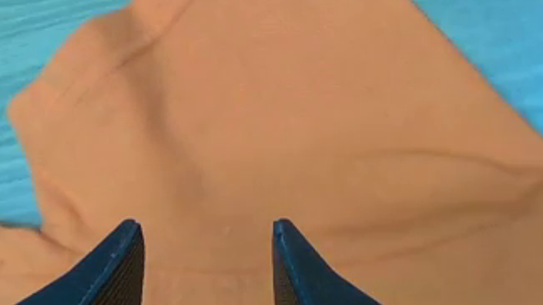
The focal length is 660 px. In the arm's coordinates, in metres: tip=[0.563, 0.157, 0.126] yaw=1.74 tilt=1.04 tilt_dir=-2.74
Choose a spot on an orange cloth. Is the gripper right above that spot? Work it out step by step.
Orange cloth: at (268, 84)
Spot straight below the gripper: (317, 231)
Error right in the picture ~ -0.017 m
Error up in the picture ~ 0.057 m
Picture right, in the arm's axes = (cos(yaw), sin(yaw)) = (cos(1.74), sin(1.74)) = (-0.168, 0.986)
Picture up, in the arm's axes = (-sin(yaw), cos(yaw)) = (-0.986, -0.168)
Move = error right * picture right + error up * picture up = -0.017 * (-0.168, 0.986) + 0.057 * (-0.986, -0.168) = (-0.053, -0.026) m
Target = tip + move = (0.563, 0.157) + (-0.053, -0.026) = (0.510, 0.131) m
Length of the move = sqrt((-0.053)**2 + (-0.026)**2) = 0.059 m
Lined up (within 0.02 m)? 0.059 >= 0.02, so no
